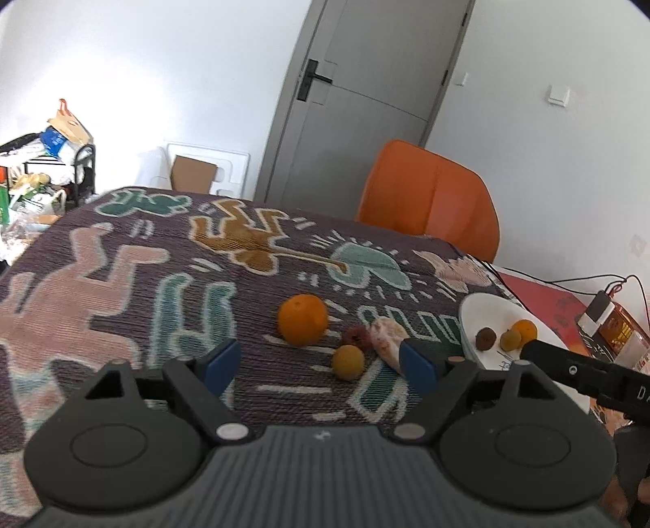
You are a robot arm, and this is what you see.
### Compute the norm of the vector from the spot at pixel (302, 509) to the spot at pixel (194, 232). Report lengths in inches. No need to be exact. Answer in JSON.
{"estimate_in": 13}

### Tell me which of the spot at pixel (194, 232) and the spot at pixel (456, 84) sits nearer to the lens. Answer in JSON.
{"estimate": "spot at pixel (194, 232)"}

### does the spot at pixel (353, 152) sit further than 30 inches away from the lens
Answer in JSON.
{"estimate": true}

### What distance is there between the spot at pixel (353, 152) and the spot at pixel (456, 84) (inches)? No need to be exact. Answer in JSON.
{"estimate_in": 29}

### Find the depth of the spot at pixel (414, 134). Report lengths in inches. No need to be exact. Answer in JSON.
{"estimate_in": 63}

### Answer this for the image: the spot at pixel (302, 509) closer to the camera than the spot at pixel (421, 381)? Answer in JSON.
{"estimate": true}

